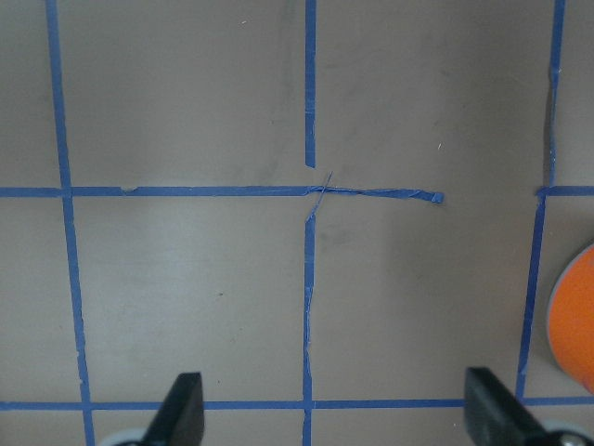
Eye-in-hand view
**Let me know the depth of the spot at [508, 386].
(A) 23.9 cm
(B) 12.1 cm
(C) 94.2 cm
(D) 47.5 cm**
(D)

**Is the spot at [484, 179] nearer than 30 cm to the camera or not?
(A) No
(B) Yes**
(A)

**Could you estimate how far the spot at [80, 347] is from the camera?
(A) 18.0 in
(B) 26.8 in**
(A)

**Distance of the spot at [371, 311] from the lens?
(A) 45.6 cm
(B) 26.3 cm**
(A)

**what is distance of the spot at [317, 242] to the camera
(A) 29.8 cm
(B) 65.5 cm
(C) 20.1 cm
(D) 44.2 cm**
(D)

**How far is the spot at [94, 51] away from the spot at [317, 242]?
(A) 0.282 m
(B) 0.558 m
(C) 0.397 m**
(A)

